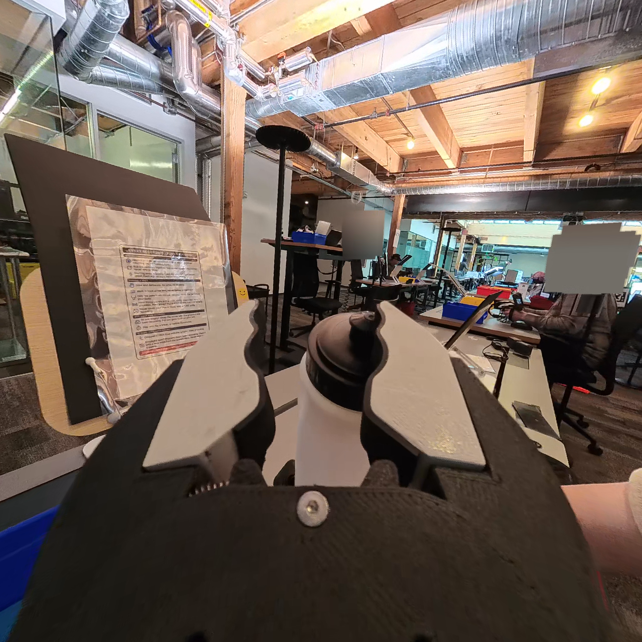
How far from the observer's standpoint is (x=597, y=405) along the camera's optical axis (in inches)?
99.18

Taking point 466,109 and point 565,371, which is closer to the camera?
point 565,371

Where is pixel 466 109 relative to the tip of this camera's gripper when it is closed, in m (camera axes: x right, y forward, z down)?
(2.203, 3.939, -3.197)

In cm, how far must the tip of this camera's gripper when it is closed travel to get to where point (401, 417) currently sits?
8.3

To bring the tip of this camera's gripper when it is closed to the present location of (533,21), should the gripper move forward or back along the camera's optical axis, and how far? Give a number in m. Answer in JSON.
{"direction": "forward", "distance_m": 1.517}

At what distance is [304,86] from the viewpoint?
2501 mm

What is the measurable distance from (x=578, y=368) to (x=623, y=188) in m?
5.257

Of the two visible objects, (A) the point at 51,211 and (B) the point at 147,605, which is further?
(A) the point at 51,211

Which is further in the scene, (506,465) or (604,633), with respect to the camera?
(506,465)

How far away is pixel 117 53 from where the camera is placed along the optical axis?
2.383m

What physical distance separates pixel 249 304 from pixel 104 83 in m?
3.903

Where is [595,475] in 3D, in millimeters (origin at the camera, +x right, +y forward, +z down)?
(1623, 1594, 917)

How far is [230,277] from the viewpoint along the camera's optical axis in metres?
0.559

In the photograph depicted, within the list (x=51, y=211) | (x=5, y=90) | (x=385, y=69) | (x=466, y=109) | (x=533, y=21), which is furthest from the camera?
(x=466, y=109)

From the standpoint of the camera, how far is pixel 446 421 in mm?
70

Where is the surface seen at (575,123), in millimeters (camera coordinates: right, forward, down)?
(3885, 4110, -3018)

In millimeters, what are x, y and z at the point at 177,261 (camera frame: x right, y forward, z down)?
(-253, 476, -105)

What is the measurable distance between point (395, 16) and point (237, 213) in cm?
243.9

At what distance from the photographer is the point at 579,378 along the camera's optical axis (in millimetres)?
1726

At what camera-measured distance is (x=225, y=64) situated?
238.7 centimetres

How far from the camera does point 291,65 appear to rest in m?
2.563

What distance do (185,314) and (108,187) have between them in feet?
0.776

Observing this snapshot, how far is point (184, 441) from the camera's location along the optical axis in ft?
0.211

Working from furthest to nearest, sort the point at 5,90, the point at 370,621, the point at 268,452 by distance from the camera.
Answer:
1. the point at 5,90
2. the point at 268,452
3. the point at 370,621

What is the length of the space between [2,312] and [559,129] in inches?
329.65

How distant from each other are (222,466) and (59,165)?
0.566 m

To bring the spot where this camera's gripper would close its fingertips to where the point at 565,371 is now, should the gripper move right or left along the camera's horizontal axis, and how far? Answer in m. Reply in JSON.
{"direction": "right", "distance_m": 1.584}
